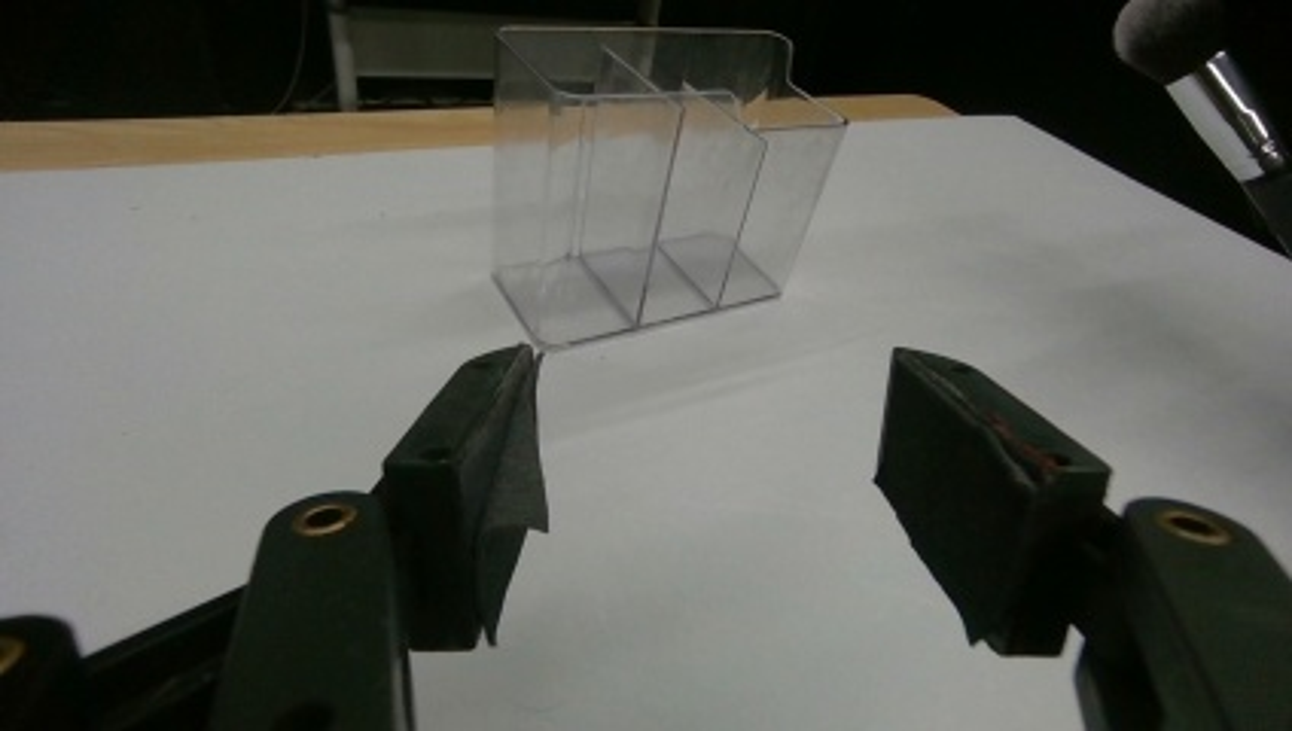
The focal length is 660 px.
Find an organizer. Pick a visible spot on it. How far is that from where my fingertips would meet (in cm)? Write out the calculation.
Where the fingertips would meet: pixel (706, 403), depth ≈ 11.2 cm
Organizer: pixel (665, 144), depth ≈ 21.9 cm
Ahead = object depth - fingertip depth = 21.9 - 11.2 = 10.7 cm
Right of the fingertips ≈ -0.3 cm
Down from the fingertips ≈ -8.0 cm
Distance = √(ahead² + right² + down²) = √(10.7² + (-0.3)² + (-8.0)²) = 13.4 cm
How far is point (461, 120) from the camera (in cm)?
44.4
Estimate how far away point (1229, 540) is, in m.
0.062
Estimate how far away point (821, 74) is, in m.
1.508
